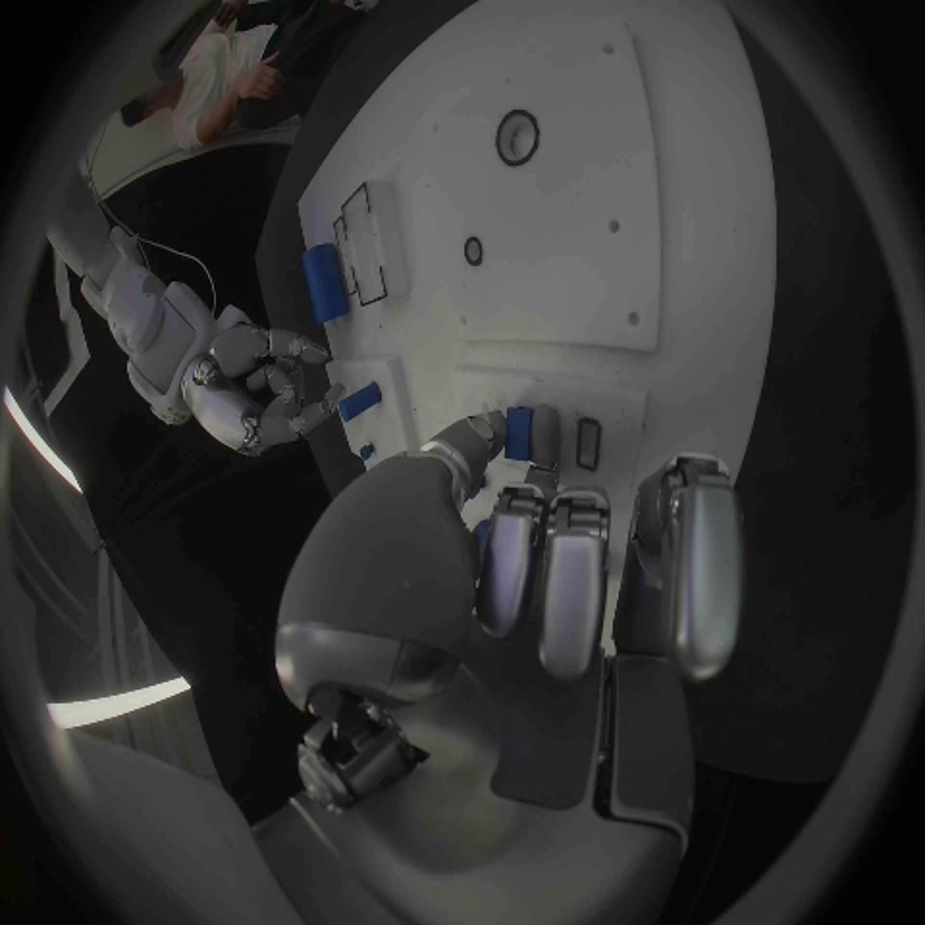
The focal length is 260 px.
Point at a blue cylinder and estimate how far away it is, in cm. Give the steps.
Position in the image: (318, 264)
Opposite edges: (317, 247), (332, 319)
Span in pixels = √((332 − 317)² + (319 − 247)²) = 74 px
Real span ≈ 5.8 cm
Depth = focal length × real span ÷ span in pixels = 260 × 5.8 ÷ 74 = 20.4 cm
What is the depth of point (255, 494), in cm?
111.6
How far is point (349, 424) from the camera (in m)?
0.311
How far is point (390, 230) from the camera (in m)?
0.148
